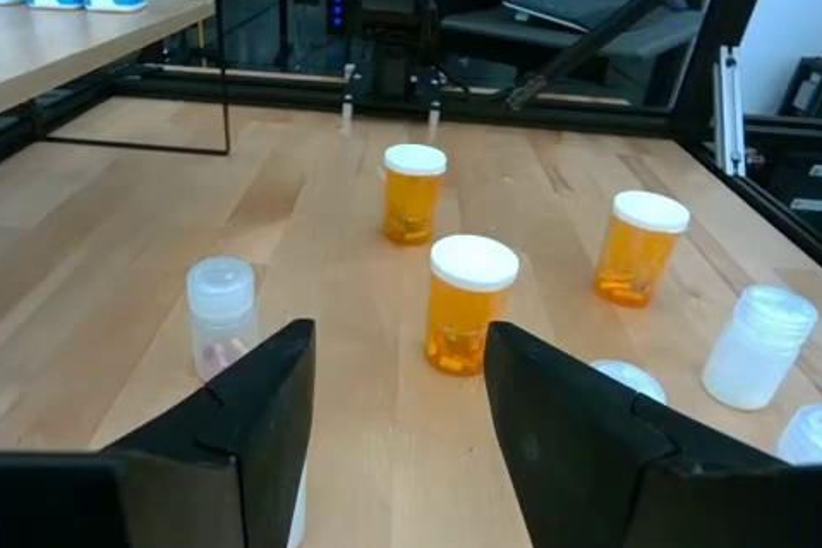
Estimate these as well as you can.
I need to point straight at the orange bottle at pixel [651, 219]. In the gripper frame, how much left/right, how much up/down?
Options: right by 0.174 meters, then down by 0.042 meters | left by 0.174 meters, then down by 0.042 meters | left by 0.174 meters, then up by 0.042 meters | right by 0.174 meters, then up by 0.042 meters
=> right by 0.174 meters, then down by 0.042 meters
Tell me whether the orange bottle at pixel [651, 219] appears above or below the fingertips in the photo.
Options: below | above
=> above
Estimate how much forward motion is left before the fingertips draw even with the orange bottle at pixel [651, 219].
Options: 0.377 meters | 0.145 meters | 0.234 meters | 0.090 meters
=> 0.234 meters
